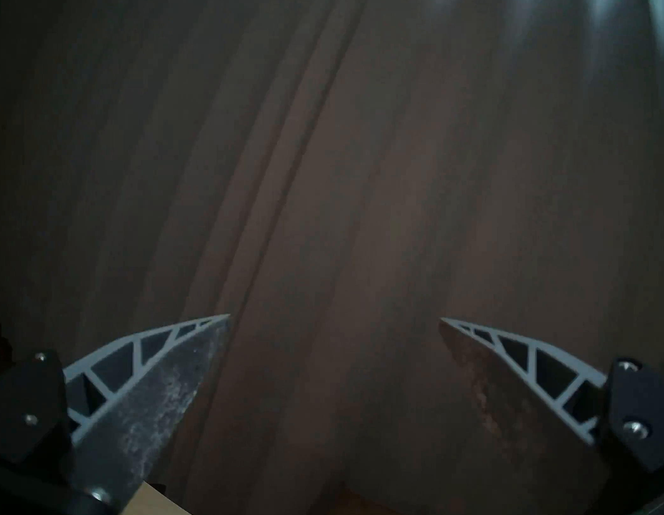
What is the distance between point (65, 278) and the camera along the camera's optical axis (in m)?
1.020

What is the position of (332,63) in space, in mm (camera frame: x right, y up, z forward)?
(2, 531, 784)

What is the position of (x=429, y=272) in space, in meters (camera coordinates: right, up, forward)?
(0.242, -0.040, 0.755)

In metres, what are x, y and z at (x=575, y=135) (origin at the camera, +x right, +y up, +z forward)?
(0.613, 0.300, 0.671)

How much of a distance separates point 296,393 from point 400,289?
39.0cm

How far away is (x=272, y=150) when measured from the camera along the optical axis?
818 mm

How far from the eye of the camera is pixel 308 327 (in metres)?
0.815

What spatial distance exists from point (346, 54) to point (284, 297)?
68.8 cm

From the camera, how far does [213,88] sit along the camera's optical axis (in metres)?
0.893

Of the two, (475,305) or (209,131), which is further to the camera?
(209,131)

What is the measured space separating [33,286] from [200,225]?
900mm

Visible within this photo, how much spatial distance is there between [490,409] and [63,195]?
147.2 cm

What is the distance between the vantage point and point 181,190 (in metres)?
0.903

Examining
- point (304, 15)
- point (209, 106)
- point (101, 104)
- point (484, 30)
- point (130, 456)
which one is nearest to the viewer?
point (130, 456)

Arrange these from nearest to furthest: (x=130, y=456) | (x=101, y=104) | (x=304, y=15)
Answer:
(x=130, y=456) < (x=304, y=15) < (x=101, y=104)

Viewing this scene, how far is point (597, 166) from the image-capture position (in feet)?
2.120

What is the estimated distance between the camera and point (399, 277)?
0.746m

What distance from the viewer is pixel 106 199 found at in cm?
97.0

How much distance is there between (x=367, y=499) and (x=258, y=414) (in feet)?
1.267

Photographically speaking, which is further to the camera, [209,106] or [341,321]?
[209,106]

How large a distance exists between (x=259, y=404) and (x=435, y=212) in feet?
2.257

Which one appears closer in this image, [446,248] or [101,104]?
[446,248]

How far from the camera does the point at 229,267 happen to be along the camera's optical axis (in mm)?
846
